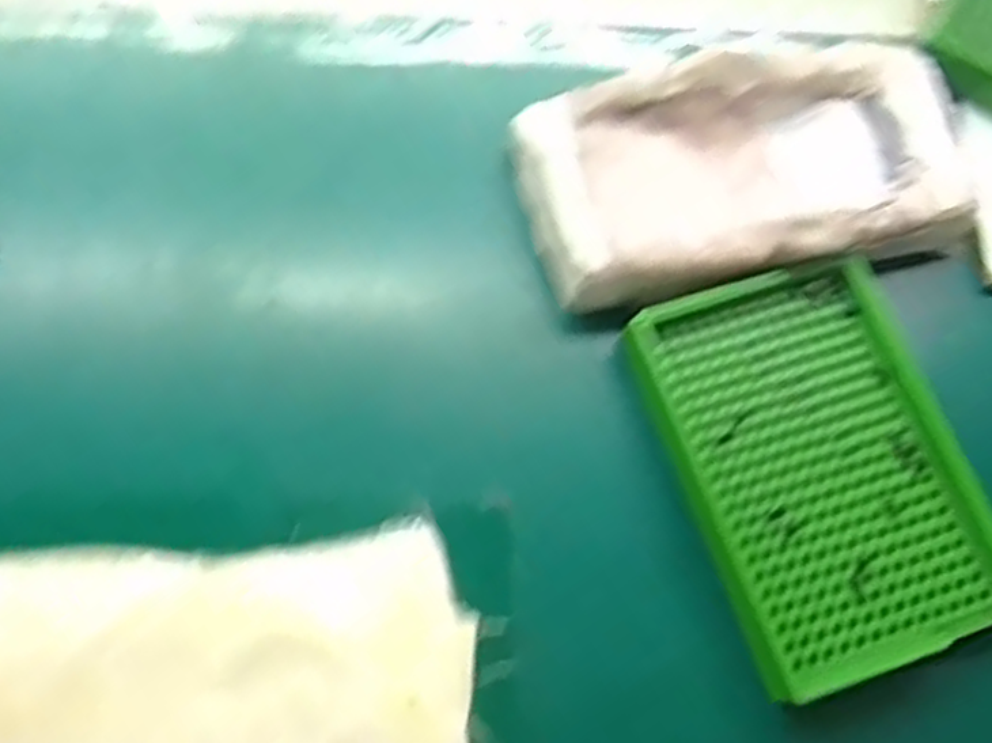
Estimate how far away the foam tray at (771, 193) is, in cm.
36.5
